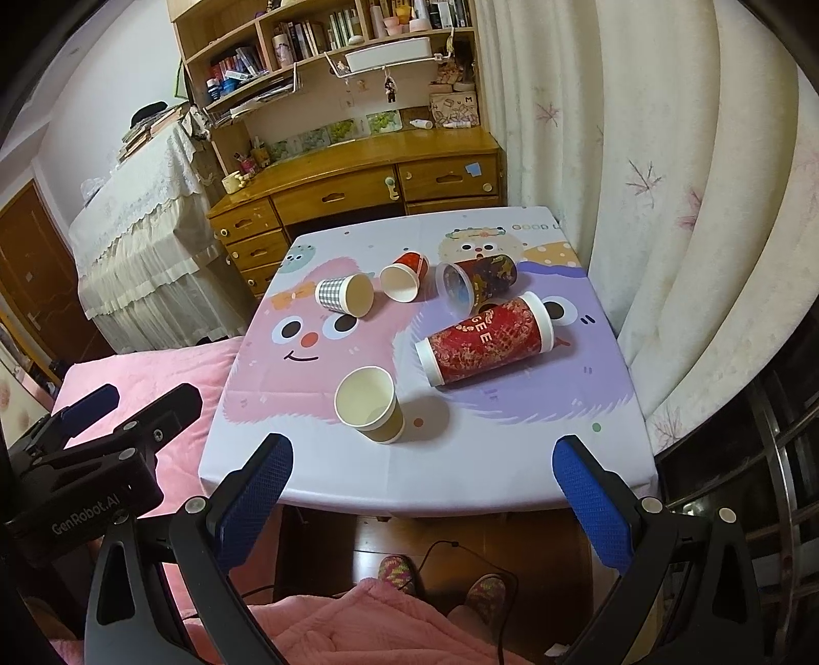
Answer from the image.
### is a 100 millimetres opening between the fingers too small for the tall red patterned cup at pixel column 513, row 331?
No

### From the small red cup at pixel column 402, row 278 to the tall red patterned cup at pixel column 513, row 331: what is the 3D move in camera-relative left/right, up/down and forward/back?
Right by 162 millimetres, down by 111 millimetres, back by 167 millimetres

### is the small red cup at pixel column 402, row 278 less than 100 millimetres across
Yes

